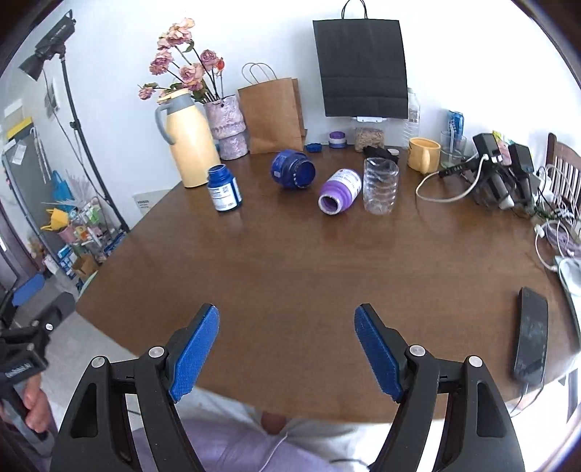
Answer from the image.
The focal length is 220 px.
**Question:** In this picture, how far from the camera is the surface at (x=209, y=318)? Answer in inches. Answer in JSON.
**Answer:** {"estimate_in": 3.9}

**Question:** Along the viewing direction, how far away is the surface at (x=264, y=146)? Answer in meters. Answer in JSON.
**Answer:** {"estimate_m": 0.745}

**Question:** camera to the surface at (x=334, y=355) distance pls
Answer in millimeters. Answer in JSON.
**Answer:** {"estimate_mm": 225}

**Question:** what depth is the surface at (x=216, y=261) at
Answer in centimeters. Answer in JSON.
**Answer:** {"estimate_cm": 37.1}

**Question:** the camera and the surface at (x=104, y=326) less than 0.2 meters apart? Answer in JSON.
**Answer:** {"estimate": false}

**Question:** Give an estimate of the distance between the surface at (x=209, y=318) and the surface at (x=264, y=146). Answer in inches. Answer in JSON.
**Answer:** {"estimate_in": 29.8}

